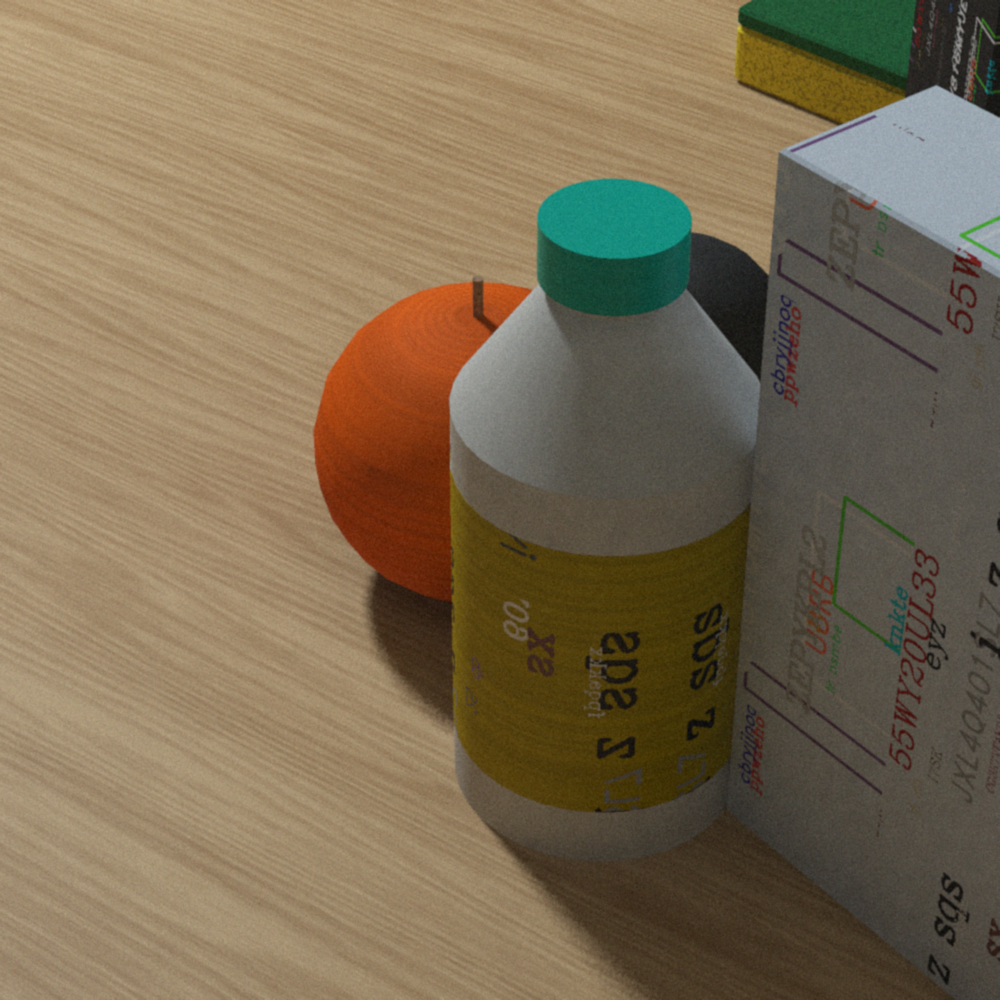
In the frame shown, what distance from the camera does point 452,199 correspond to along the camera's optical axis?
766mm

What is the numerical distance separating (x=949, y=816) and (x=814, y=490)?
0.070 m

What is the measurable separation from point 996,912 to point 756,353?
189mm

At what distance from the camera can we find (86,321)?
0.712 metres

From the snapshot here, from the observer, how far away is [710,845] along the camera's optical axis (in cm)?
54.6

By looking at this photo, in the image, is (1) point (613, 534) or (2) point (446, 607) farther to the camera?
(2) point (446, 607)

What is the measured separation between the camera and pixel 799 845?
1.756 feet

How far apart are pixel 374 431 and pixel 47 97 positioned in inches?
11.77

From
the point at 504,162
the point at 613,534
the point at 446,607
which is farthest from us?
the point at 504,162

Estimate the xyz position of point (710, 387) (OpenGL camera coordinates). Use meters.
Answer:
(0.041, 0.022, -0.488)

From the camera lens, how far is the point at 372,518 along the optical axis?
57.7cm

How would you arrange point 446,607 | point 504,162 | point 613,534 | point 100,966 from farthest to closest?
point 504,162
point 446,607
point 100,966
point 613,534

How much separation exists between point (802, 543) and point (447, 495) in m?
0.103

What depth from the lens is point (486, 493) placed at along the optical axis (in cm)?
49.5

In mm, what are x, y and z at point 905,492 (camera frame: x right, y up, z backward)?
(75, 1, -460)

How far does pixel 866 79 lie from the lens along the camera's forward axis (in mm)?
788

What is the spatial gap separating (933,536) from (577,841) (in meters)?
0.123

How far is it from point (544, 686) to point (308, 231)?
274 mm

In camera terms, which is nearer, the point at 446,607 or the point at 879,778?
the point at 879,778

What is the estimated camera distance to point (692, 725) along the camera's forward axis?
1.724 feet

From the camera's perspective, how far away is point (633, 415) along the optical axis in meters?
0.481

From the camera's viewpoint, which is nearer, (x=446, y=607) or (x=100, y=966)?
(x=100, y=966)

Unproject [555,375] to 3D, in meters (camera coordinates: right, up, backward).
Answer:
(0.011, 0.024, -0.483)
